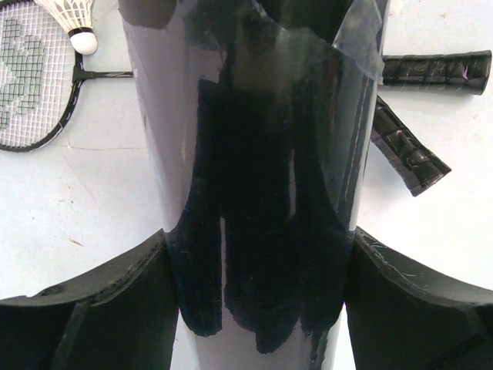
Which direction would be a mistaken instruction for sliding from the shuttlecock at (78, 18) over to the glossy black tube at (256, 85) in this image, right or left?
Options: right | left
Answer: left
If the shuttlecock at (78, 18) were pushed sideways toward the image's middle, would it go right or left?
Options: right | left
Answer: right
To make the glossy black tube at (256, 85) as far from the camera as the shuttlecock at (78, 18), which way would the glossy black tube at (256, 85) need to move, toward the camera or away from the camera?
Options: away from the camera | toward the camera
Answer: away from the camera
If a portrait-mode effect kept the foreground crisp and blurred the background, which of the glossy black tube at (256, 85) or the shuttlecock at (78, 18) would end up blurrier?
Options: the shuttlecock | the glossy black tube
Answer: the shuttlecock
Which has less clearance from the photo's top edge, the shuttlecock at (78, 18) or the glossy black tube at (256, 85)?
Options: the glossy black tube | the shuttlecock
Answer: the shuttlecock
